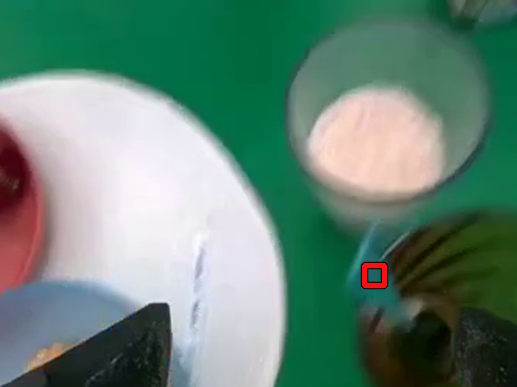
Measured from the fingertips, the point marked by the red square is 7.9 centimeters away.
